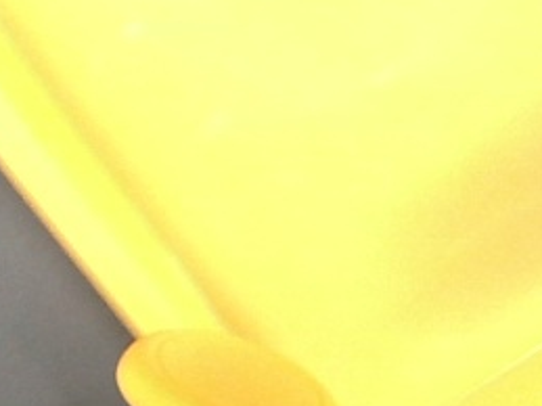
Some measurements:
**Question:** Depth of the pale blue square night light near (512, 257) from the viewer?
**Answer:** I can't find the pale blue square night light in this picture.

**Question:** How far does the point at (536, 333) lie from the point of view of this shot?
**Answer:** 36.8 centimeters or so.

